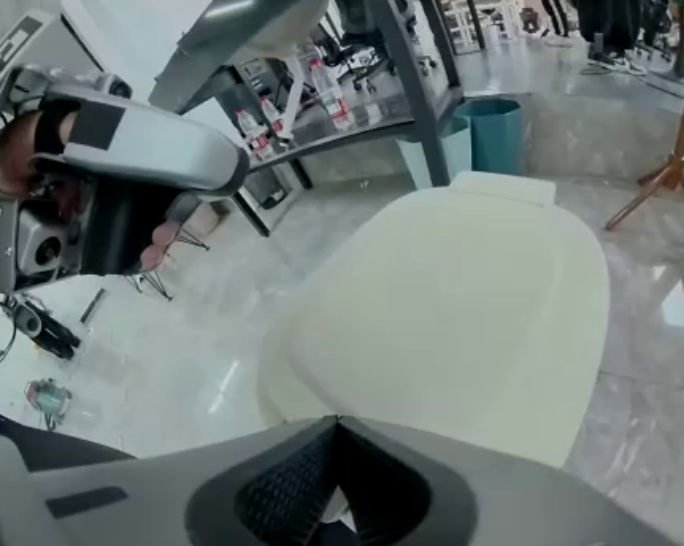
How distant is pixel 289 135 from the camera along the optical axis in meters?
0.892

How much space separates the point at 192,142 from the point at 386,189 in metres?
1.122

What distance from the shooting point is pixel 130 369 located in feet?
3.549

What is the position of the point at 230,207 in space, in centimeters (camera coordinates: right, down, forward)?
(-92.6, -56.8, 190.4)

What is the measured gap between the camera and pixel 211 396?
2.366ft

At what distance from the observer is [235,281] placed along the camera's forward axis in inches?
45.17

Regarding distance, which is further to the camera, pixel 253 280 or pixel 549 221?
pixel 253 280

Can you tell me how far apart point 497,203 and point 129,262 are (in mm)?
269

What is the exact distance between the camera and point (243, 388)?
2.275 feet

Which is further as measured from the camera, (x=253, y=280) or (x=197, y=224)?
(x=197, y=224)

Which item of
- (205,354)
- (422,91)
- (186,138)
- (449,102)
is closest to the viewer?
(186,138)

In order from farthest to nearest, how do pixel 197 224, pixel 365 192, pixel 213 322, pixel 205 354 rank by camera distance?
pixel 197 224 → pixel 365 192 → pixel 213 322 → pixel 205 354

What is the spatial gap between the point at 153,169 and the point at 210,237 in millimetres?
1980

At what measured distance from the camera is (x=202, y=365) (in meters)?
0.843

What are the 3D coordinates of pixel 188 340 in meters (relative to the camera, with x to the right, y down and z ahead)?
(-0.740, 0.309, 1.001)

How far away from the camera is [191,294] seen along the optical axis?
1292 millimetres

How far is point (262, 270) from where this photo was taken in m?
1.098

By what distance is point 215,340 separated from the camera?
36.01 inches

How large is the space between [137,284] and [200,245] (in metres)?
1.095

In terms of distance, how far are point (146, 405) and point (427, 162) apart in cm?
144.3

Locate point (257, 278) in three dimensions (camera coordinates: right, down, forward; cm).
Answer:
(-38.7, 2.1, 107.2)

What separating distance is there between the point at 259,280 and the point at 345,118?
29.02 inches

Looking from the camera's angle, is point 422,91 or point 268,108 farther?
point 268,108
